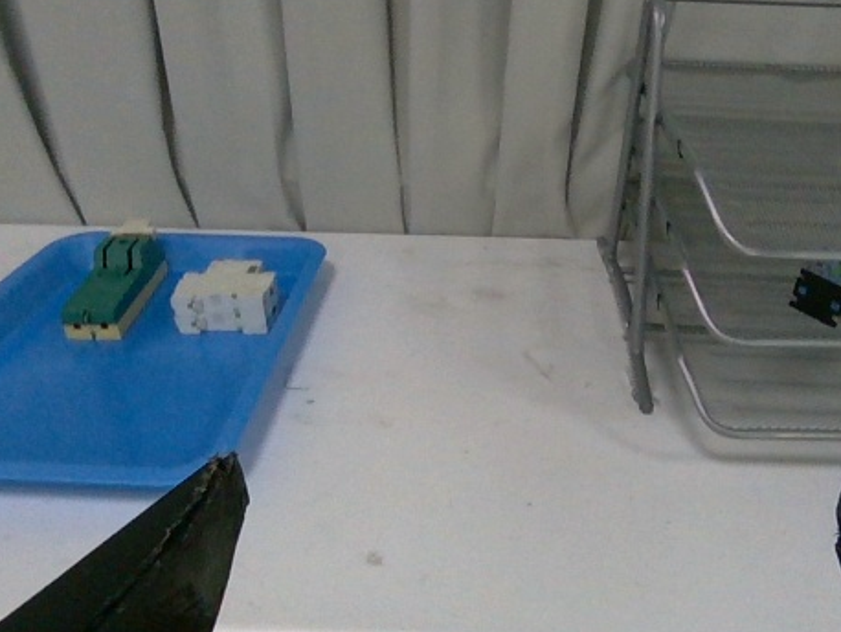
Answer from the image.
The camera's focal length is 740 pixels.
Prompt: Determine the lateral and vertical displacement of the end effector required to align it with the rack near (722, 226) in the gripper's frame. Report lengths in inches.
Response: 5 inches to the right, then 4 inches down

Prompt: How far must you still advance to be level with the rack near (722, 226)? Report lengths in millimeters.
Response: 292 millimeters

